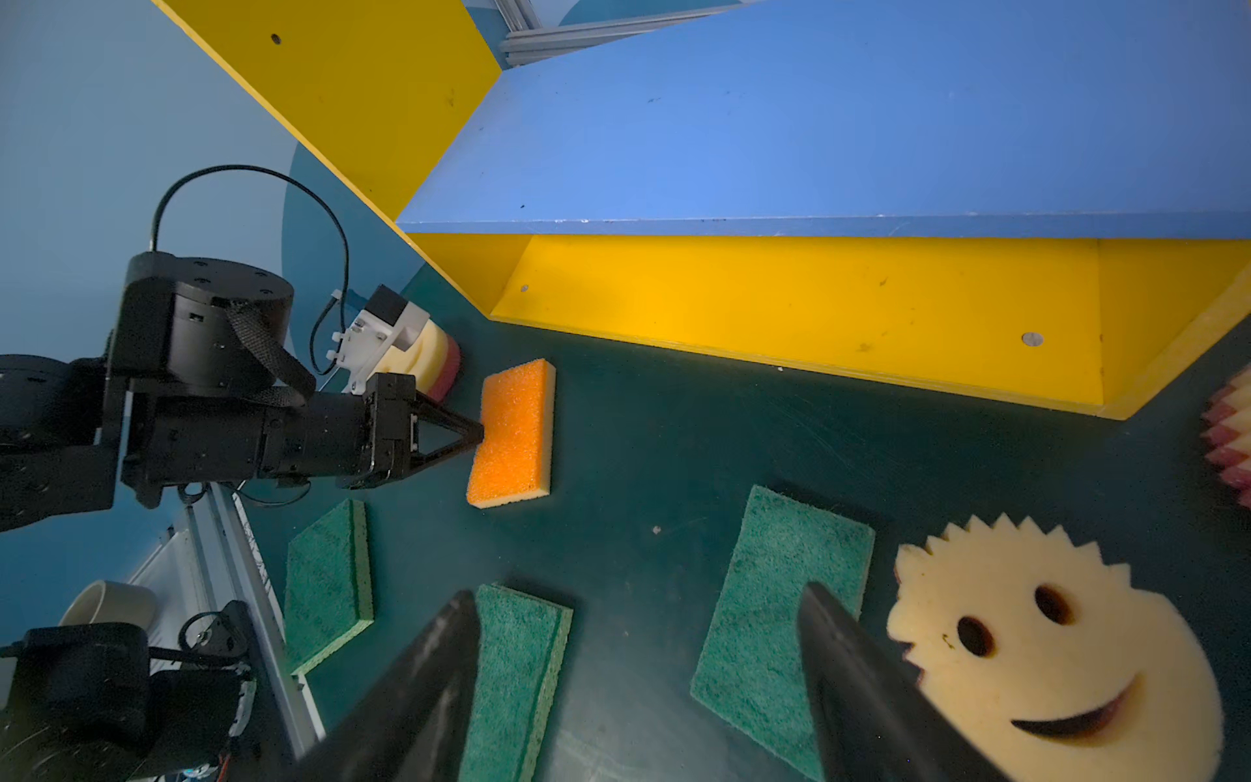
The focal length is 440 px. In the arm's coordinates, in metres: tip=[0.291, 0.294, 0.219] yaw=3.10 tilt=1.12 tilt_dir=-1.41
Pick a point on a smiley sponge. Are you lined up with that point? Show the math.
Smiley sponge: pixel (1057, 651)
Spot straight below the gripper: (758, 652)
Error right in the picture: about 0.124 m
Error up in the picture: about -0.003 m
Picture right, in the arm's axes = (cos(yaw), sin(yaw)) = (cos(3.10), sin(3.10)) = (-0.999, 0.042)
Picture up, in the arm's axes = (-sin(yaw), cos(yaw)) = (-0.042, -0.999)
Move = error right * picture right + error up * picture up = 0.124 * (-0.999, 0.042) + (-0.003) * (-0.042, -0.999) = (-0.124, 0.008) m
Target = tip + move = (0.291, 0.294) + (-0.124, 0.008) = (0.167, 0.302) m
Distance to move = sqrt((-0.124)^2 + 0.008^2) = 0.124 m
Lined up (within 0.02 m)? 0.124 >= 0.02, so no
